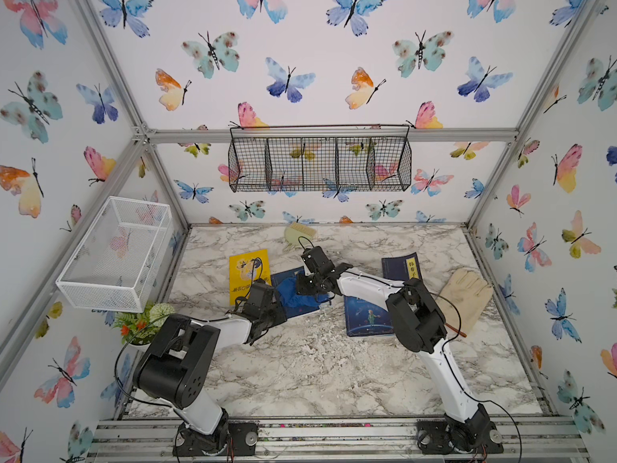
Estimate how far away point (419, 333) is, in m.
0.59
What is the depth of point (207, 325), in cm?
51.8
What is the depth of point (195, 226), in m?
1.26
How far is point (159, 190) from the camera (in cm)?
107.2
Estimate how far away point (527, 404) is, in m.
0.81
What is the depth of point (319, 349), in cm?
90.4
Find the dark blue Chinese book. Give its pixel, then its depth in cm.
(275, 279), 105.0 cm
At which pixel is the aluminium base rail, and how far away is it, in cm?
(546, 436), 76.7 cm
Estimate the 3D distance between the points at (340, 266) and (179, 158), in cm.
67.8
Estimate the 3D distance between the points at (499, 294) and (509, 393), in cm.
37.2
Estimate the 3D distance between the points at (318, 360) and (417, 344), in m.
0.38
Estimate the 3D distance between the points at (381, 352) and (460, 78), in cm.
82.1
